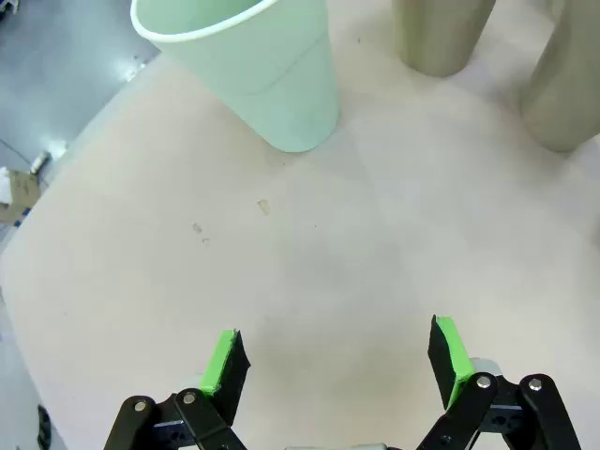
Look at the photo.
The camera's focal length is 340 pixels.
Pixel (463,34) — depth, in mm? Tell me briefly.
In camera coordinates, pixel (463,34) has a depth of 184 mm.
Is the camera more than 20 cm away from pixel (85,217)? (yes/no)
Yes
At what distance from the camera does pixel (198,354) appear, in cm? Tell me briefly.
Seen from the camera, pixel (198,354) lies at a depth of 25.5 cm.
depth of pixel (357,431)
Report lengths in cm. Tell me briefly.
Pixel (357,431) appears at a camera distance of 22.1 cm.
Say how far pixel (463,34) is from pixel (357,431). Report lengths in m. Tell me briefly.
Going straight from pixel (463,34) to pixel (357,431) covers 0.293 m.
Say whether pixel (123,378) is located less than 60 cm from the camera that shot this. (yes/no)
Yes
